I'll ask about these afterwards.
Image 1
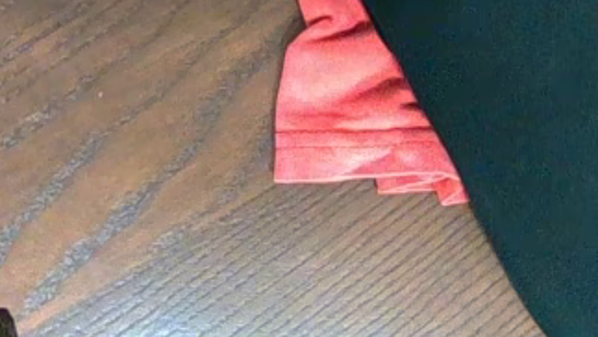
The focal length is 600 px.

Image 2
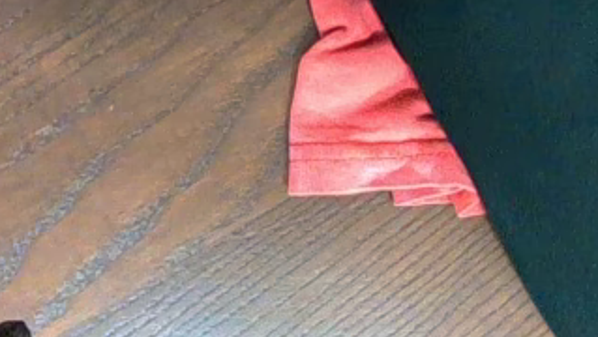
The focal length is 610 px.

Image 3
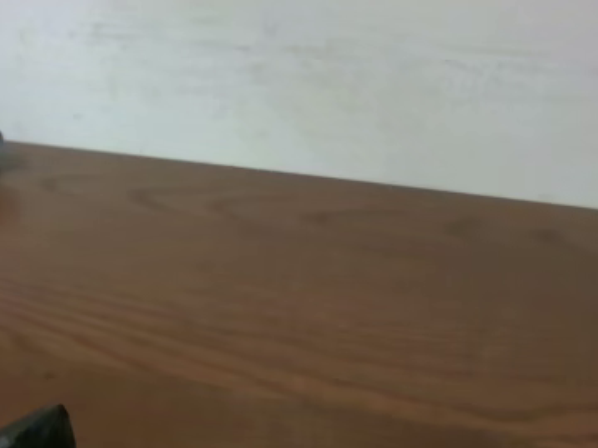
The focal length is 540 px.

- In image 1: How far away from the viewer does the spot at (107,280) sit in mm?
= 218
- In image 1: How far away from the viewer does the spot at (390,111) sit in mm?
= 223
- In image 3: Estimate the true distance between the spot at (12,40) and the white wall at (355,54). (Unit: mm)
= 405
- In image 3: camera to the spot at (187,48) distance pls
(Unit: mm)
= 597
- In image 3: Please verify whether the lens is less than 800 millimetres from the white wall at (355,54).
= yes
